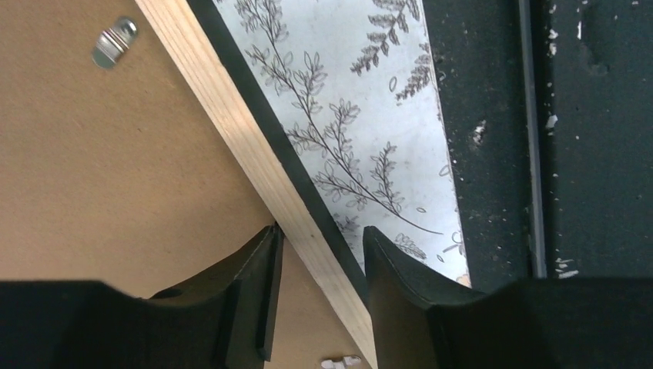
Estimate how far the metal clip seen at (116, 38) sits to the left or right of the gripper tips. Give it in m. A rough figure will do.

Roughly 0.07 metres to the left.

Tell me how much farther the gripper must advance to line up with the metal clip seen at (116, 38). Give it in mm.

34 millimetres ahead.

